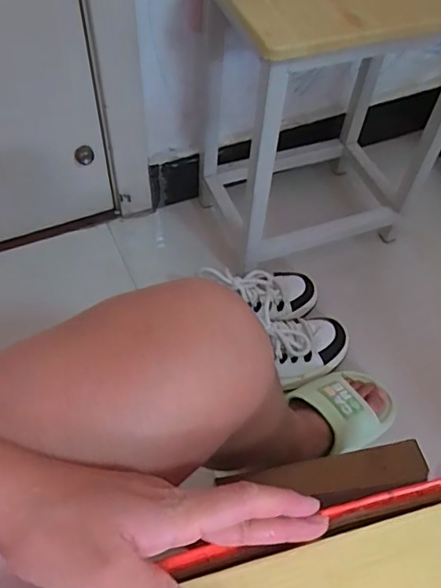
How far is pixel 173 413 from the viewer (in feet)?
0.971

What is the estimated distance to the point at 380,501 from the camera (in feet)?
0.974

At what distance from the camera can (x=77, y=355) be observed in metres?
0.298

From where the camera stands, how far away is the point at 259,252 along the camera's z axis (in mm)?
853

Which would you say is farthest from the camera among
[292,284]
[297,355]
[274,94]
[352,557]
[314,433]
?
[292,284]

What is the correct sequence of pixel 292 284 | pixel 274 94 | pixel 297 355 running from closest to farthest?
1. pixel 274 94
2. pixel 297 355
3. pixel 292 284

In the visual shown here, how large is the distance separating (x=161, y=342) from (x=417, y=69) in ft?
3.077

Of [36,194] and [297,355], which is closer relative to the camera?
[297,355]

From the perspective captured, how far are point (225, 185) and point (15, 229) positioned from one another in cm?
37.6

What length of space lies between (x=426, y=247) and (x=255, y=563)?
2.922ft

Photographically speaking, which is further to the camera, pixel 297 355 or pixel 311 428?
pixel 297 355

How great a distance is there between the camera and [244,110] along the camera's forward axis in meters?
0.879

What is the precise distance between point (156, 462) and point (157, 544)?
0.215 feet

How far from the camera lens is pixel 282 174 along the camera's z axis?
1.001 metres

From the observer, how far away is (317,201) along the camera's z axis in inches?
42.90

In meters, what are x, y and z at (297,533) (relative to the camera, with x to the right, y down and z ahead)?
(0.040, 0.124, 0.278)

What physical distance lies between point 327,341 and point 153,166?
0.417m

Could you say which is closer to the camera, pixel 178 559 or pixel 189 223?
pixel 178 559

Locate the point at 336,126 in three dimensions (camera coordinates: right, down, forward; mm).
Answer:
(223, -322, 1018)

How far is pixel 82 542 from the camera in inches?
8.74

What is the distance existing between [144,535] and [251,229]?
598mm

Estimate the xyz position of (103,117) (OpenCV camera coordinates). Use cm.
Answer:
(-17.7, -26.7, 80.5)

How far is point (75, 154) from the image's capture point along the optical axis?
851 mm
